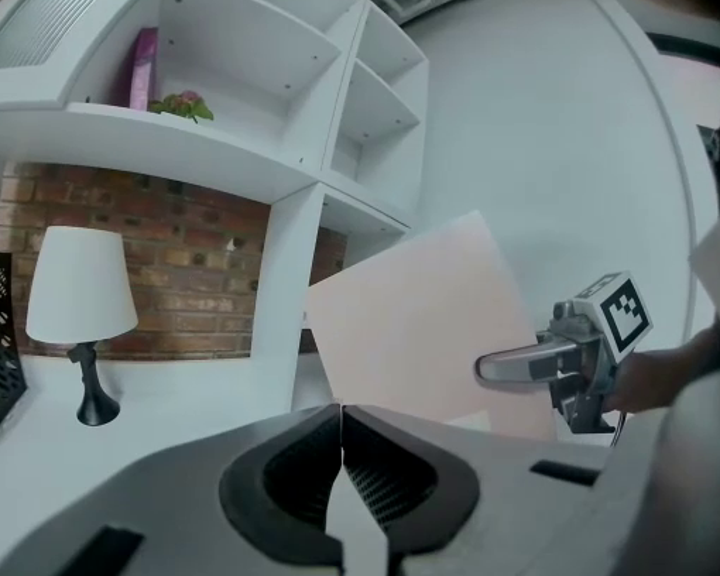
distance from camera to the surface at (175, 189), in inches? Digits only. 15.5
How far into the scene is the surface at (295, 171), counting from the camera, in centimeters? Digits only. 31.9
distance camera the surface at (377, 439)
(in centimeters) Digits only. 7.1
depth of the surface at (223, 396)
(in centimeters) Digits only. 43.2
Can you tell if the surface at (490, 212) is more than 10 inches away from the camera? yes
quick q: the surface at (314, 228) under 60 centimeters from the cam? yes
